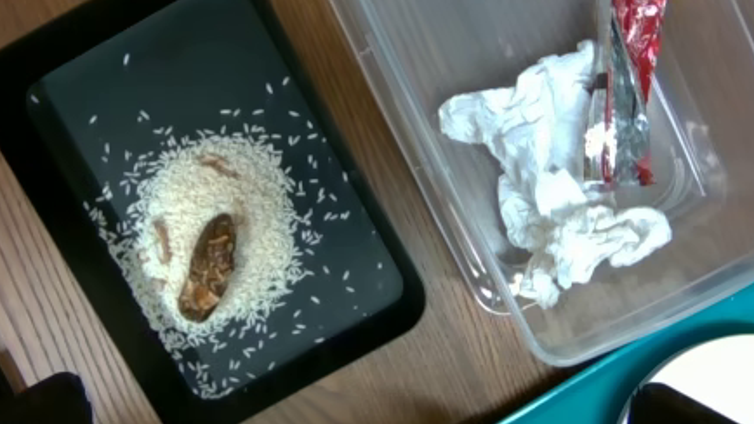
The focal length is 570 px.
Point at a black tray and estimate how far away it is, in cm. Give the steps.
Position in the image: (183, 19)
Edges: (91, 1), (305, 385)
Size in the image = √((305 − 91)² + (385 − 1)²) = 440 px
Real size ≈ 28.2 cm
Depth = focal length × real size ÷ size in the image = 570 × 28.2 ÷ 440 = 36.5 cm
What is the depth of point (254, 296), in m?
0.383
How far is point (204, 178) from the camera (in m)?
0.374
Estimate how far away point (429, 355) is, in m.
0.395
